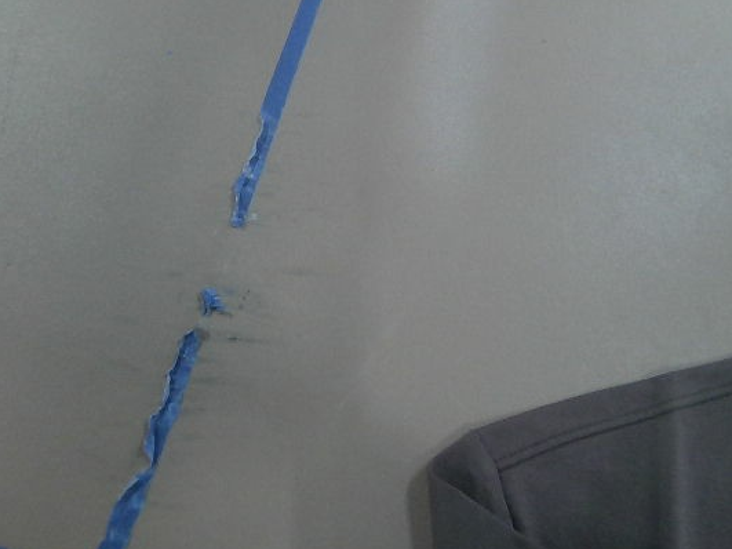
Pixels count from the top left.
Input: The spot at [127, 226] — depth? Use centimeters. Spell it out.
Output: twenty-eight centimetres
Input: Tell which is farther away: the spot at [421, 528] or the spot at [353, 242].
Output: the spot at [353, 242]
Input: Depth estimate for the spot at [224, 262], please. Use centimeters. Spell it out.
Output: twenty-seven centimetres
